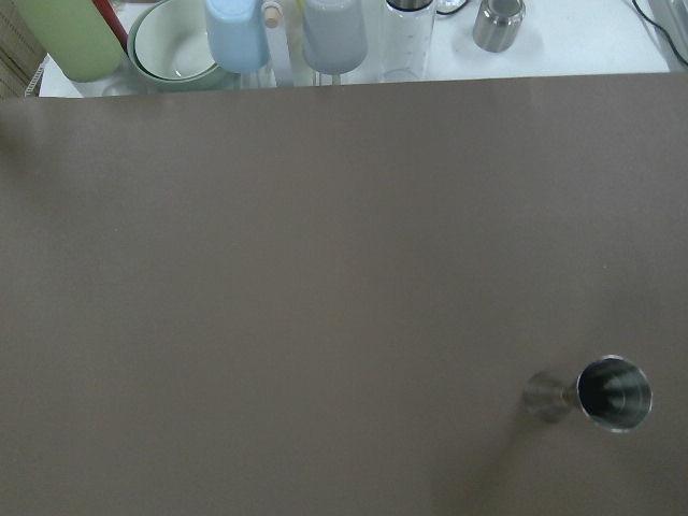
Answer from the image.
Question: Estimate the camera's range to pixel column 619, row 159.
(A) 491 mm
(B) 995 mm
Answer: A

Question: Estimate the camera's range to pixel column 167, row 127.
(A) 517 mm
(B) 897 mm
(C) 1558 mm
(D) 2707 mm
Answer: A

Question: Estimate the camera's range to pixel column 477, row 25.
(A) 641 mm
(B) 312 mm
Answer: A

